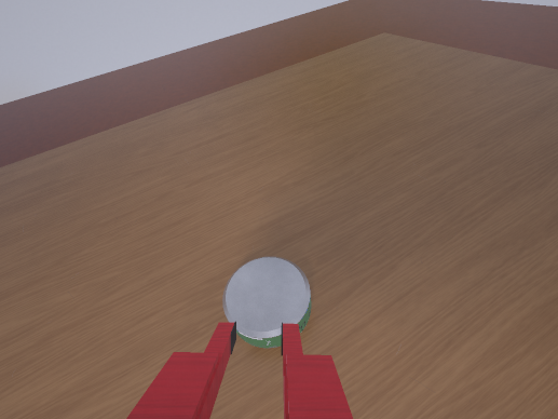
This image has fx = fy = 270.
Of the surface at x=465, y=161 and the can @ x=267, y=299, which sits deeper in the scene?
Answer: Probably the surface at x=465, y=161.
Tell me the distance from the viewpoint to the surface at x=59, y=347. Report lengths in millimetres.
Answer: Looks like 271 millimetres.
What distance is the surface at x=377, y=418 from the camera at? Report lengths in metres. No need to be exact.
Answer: 0.20 metres or so.
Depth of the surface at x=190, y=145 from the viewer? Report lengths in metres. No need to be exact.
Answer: I'd say 0.53 metres.
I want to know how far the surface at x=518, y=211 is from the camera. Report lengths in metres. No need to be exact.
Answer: Its depth is about 0.32 metres.
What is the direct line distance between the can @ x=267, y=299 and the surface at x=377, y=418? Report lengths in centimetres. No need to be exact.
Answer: About 13 centimetres, straight-line.
